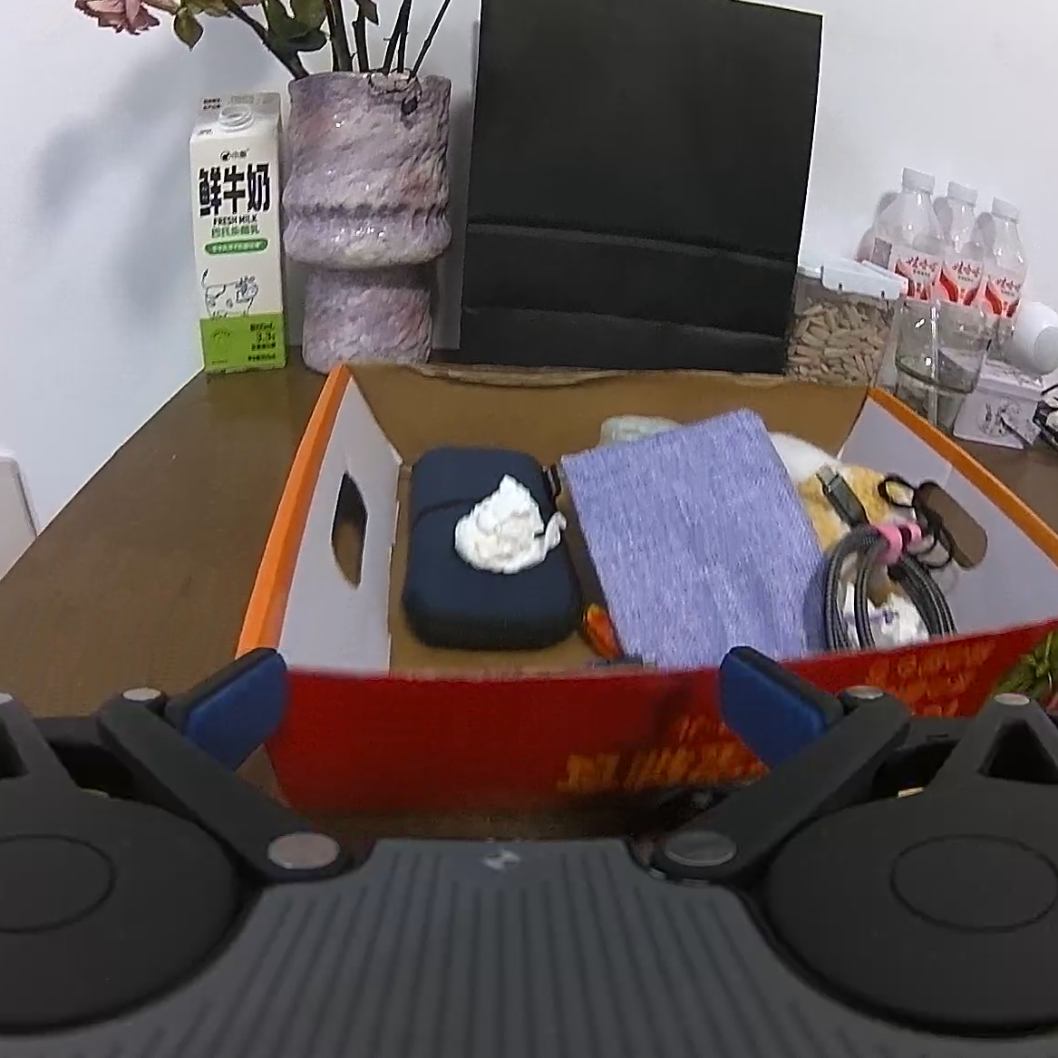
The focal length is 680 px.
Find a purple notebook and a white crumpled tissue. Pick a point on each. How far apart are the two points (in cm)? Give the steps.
Purple notebook: pixel (691, 540), depth ≈ 27.8 cm
White crumpled tissue: pixel (504, 526), depth ≈ 26.7 cm
Difference across the image ≈ 7.9 cm
Depth difference = 27.8 - 26.7 = 1.1 cm
Distance = √(difference across the image² + depth difference²) = √(7.9² + 1.1²) = 8.0 cm
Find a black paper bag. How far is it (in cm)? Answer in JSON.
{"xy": [636, 187], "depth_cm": 45.6}
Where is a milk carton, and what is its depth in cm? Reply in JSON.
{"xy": [237, 241], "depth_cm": 48.9}
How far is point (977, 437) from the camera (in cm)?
51.5
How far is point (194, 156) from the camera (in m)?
0.447
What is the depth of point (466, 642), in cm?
26.0
